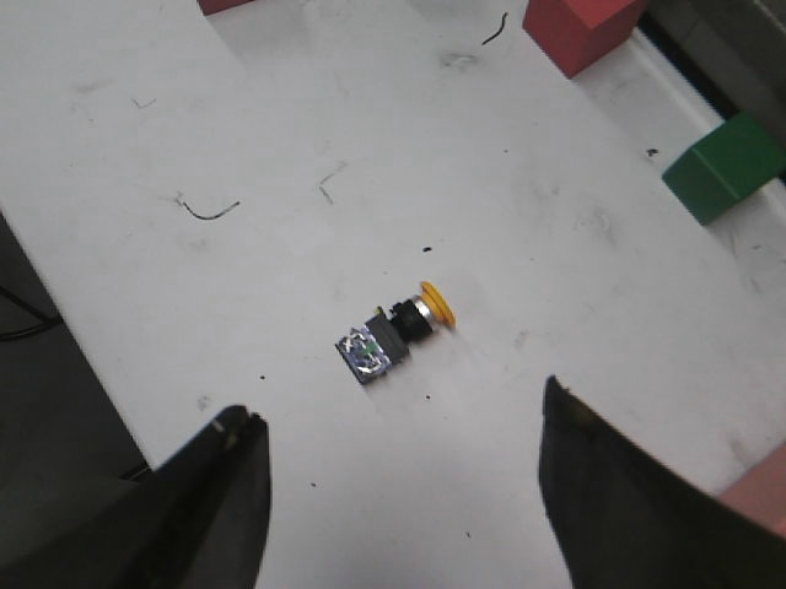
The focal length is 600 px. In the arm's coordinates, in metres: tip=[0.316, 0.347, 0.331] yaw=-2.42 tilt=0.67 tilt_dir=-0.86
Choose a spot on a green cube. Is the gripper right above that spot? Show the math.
Green cube: at (738, 158)
Where the gripper would land: (398, 464)
Offset right in the picture ≈ 0.224 m
Offset up in the picture ≈ 0.186 m
Picture right, in the arm's axes = (cos(yaw), sin(yaw)) = (cos(-2.42), sin(-2.42)) = (-0.751, -0.661)
Picture up, in the arm's axes = (-sin(yaw), cos(yaw)) = (0.661, -0.751)
Move = offset right * picture right + offset up * picture up = 0.224 * (-0.751, -0.661) + 0.186 * (0.661, -0.751) = (-0.045, -0.288) m
Target = tip + move = (0.316, 0.347) + (-0.045, -0.288) = (0.271, 0.059) m
Distance to move = sqrt((-0.045)^2 + (-0.288)^2) = 0.291 m
Lined up (within 0.02 m)? 0.291 >= 0.02, so no
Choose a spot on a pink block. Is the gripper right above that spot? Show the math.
Pink block: at (574, 31)
Where the gripper would land: (398, 464)
Offset right in the picture ≈ 0.128 m
Offset up in the picture ≈ 0.288 m
Picture right, in the arm's axes = (cos(yaw), sin(yaw)) = (cos(-2.42), sin(-2.42)) = (-0.751, -0.661)
Picture up, in the arm's axes = (-sin(yaw), cos(yaw)) = (0.661, -0.751)
Move = offset right * picture right + offset up * picture up = 0.128 * (-0.751, -0.661) + 0.288 * (0.661, -0.751) = (0.094, -0.301) m
Target = tip + move = (0.316, 0.347) + (0.094, -0.301) = (0.410, 0.046) m
Distance to move = sqrt(0.094^2 + (-0.301)^2) = 0.315 m
Lined up (within 0.02 m)? 0.315 >= 0.02, so no
